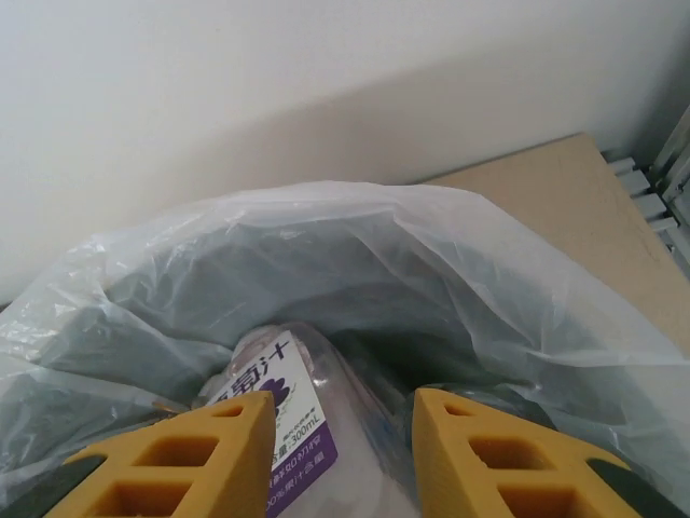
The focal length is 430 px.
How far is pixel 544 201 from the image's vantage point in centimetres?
43.0

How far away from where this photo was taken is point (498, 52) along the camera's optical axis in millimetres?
359

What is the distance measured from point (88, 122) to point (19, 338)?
257 mm

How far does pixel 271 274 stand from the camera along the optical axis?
0.178 m

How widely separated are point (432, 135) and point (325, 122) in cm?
11.4

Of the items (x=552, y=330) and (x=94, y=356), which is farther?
(x=94, y=356)

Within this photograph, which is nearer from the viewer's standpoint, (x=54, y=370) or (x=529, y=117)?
(x=54, y=370)

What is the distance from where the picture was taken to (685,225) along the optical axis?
1.366 ft

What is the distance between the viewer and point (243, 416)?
7.8 cm

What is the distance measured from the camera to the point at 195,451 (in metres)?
0.072

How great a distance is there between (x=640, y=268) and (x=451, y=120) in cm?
22.0

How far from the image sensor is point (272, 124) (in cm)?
38.8

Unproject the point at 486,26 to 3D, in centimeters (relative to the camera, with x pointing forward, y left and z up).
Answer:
(33.7, -11.5, 18.4)

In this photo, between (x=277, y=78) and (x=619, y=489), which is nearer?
(x=619, y=489)

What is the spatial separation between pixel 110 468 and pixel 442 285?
10.9 centimetres

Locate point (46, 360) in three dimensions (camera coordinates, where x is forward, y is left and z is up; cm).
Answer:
(16.3, 11.5, -4.1)

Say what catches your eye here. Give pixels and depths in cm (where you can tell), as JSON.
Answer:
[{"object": "purple-labelled bottle", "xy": [306, 424]}, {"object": "white bag", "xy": [453, 270], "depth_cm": 13.4}]

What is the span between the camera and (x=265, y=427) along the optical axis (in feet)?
0.276
